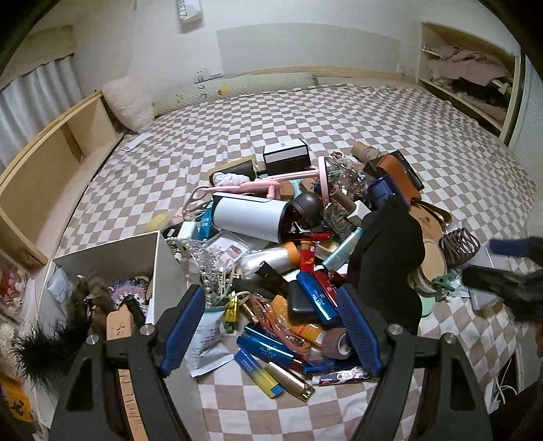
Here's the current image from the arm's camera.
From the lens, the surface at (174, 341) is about three inches away.
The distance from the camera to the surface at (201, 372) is nine inches.
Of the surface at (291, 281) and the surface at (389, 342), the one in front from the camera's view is the surface at (389, 342).
